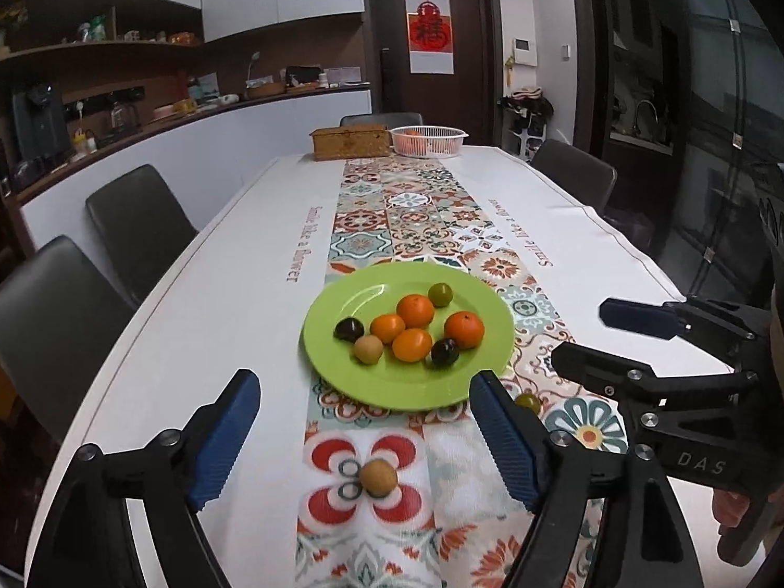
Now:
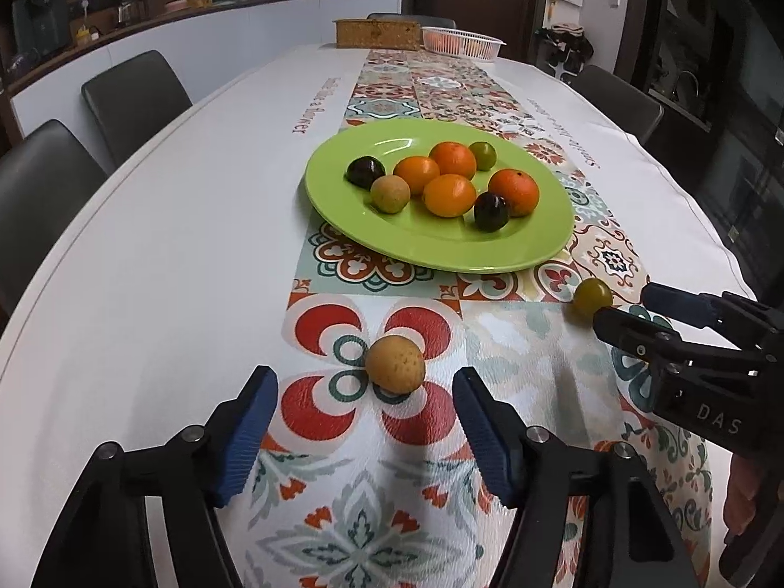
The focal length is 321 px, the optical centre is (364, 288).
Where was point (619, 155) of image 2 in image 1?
[576, 237]
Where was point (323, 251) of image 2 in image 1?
[324, 398]
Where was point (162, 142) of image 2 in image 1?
[174, 281]
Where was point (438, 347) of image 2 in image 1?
[407, 461]
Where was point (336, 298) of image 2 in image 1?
[336, 434]
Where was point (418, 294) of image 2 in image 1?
[393, 425]
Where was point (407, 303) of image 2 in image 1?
[385, 433]
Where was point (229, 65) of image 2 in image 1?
[217, 172]
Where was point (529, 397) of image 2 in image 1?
[475, 487]
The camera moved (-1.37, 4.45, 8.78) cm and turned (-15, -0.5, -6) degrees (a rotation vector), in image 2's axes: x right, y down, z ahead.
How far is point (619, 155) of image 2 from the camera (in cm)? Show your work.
In image 1: (576, 237)
Lens distortion: too large to triangulate
Depth: about 36.2 cm
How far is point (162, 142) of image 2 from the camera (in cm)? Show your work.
In image 1: (174, 281)
Lens distortion: too large to triangulate
Depth: about 35.7 cm
